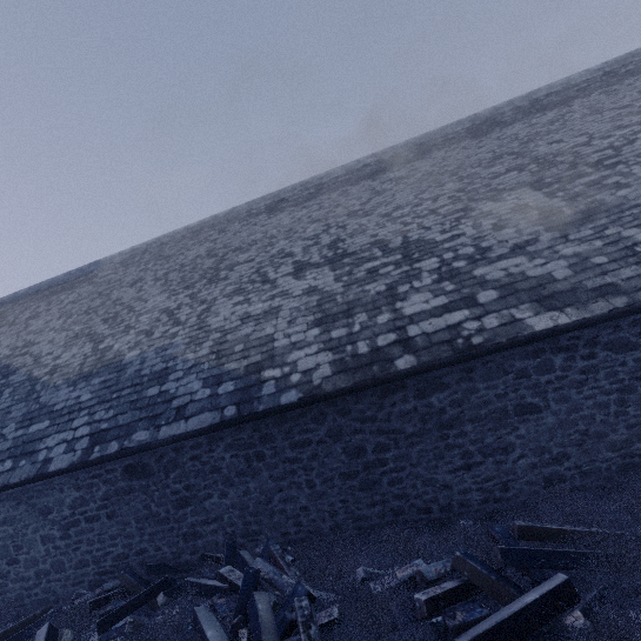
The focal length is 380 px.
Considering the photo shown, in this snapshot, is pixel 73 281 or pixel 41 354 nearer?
pixel 41 354

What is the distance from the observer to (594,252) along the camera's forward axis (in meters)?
6.82

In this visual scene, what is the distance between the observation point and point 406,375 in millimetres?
6182

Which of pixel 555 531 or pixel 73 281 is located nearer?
pixel 555 531

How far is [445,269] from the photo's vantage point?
766 centimetres

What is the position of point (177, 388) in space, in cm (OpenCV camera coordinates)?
(-296, 141, 752)

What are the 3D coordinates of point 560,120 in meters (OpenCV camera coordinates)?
(6.49, -5.40, 10.93)

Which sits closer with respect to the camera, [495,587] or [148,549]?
[495,587]

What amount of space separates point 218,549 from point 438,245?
7.55m

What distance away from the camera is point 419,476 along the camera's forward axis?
20.7 ft

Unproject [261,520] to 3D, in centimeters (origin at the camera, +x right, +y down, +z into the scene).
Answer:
(-108, 365, 661)

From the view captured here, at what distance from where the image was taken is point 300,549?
248 inches

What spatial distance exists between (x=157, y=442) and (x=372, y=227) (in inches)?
278

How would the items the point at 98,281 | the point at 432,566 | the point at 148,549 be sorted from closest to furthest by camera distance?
the point at 432,566, the point at 148,549, the point at 98,281

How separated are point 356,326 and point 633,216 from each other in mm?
5286

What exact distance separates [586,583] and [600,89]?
12843 mm

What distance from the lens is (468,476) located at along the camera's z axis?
6.22m

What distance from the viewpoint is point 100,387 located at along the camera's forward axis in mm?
8329

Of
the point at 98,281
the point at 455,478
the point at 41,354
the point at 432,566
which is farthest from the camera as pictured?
the point at 98,281

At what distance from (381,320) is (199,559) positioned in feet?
18.6

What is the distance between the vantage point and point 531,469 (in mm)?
6109

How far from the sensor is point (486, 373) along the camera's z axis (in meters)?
6.21

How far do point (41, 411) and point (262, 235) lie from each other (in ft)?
24.1
